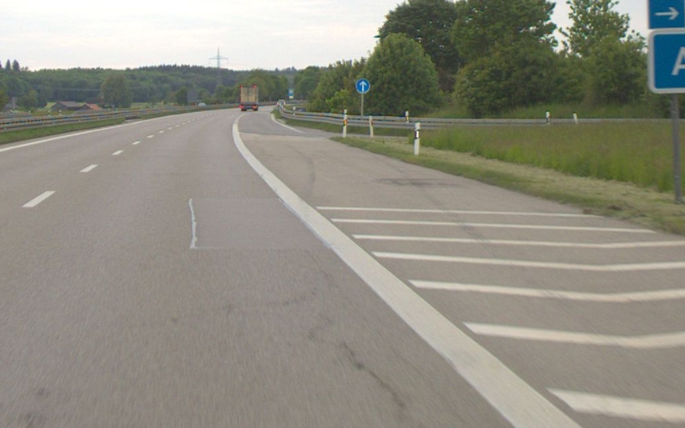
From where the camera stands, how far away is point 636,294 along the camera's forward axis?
1836cm

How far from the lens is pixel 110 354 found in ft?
45.3

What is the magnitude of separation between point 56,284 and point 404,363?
5.90 meters

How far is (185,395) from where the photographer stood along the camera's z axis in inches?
474

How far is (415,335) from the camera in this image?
49.5 ft

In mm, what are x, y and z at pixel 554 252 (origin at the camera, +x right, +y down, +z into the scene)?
(2119, 377, 23433)

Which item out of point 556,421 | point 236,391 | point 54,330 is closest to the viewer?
point 556,421

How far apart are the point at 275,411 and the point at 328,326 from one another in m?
4.20

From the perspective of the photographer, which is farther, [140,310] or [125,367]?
[140,310]

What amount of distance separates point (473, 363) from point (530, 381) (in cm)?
84

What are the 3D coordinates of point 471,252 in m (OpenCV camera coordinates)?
(1.28, 0.38, 23.23)

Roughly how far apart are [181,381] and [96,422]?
158 cm

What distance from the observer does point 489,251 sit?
23.5m

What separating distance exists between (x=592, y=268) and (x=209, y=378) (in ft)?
29.3

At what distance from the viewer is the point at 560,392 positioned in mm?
12314

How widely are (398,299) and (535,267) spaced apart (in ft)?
12.3

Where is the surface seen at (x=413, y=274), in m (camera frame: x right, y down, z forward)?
(0.61, 0.51, 20.08)

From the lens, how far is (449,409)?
456 inches

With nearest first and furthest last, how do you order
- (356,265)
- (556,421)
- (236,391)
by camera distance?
(556,421), (236,391), (356,265)

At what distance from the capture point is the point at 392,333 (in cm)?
1529

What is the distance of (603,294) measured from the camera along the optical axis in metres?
18.4

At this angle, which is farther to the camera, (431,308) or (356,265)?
(356,265)
